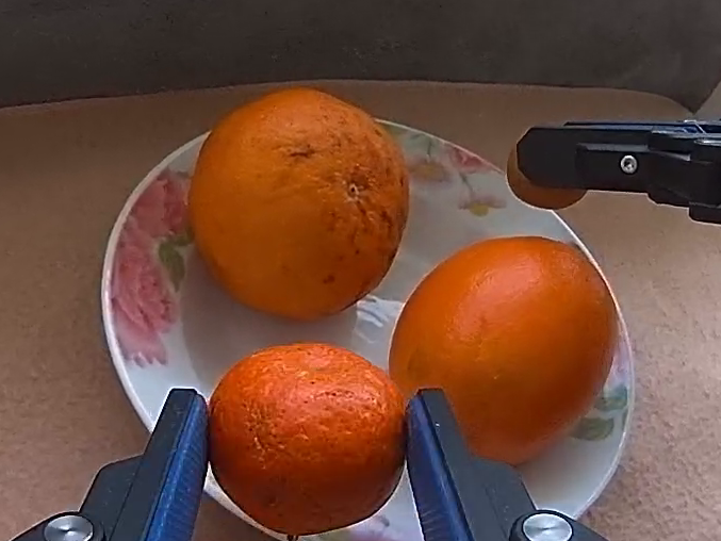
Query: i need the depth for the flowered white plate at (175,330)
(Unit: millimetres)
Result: 192 mm
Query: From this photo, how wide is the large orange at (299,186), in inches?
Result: 2.6 in
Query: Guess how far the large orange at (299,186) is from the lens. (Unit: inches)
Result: 7.2 in
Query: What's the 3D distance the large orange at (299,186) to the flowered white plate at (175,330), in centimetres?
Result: 5.7 cm
